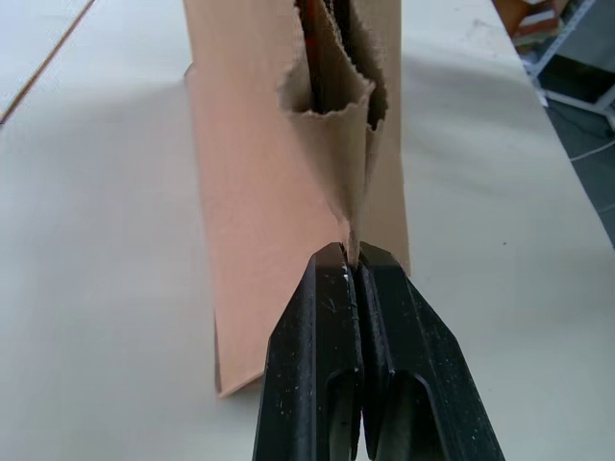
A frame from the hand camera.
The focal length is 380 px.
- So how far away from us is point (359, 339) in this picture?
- The depth is 6.3 cm.
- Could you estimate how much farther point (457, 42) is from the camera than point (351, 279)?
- Something like 29.6 cm.
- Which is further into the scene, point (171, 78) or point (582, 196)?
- It's point (582, 196).
